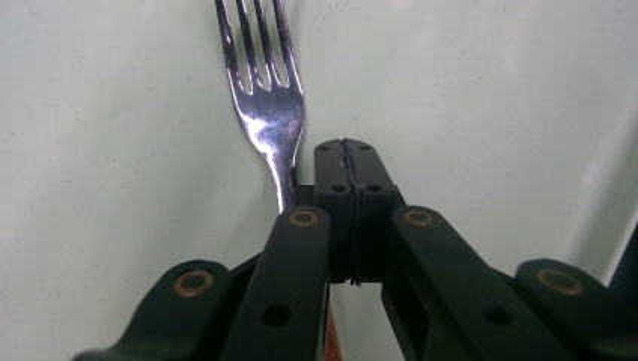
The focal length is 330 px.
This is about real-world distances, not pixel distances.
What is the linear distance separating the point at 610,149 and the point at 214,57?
0.16m

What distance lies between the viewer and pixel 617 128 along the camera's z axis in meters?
0.13

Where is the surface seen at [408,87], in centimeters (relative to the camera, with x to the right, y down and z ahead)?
(3.3, -3.5, 12.2)

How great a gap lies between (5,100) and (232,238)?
0.286ft

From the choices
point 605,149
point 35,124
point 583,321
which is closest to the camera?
point 583,321

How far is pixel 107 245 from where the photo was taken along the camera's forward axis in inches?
4.35

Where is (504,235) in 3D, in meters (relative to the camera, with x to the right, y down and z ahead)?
(0.072, 0.021, 0.126)

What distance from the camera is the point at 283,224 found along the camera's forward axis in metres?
0.07

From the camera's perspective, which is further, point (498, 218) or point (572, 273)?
point (498, 218)

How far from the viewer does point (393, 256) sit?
78mm

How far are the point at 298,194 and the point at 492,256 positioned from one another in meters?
0.09

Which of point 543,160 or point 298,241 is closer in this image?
point 298,241

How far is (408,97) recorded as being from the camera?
122 mm

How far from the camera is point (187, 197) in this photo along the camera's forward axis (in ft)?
0.37

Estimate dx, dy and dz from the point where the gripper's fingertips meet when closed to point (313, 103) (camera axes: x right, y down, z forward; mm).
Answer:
(-12, -30, 6)

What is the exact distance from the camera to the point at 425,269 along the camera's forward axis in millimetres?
60

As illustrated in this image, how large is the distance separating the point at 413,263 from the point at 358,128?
0.216ft

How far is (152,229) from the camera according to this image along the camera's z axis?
4.41 inches

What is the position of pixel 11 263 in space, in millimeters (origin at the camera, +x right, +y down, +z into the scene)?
(-102, 27, 107)

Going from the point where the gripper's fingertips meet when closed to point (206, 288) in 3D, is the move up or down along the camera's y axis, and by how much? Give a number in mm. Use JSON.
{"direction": "down", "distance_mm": 17}

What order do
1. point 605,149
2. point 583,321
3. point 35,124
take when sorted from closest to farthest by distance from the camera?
point 583,321 < point 35,124 < point 605,149

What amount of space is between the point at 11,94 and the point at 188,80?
5.7 cm

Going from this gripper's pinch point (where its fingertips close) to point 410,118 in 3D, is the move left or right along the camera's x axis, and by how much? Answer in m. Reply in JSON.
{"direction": "right", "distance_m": 0.024}

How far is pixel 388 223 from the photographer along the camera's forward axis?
7.9 centimetres

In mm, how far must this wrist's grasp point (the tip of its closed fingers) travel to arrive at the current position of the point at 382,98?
36

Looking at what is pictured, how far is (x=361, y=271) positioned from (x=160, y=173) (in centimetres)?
7.6
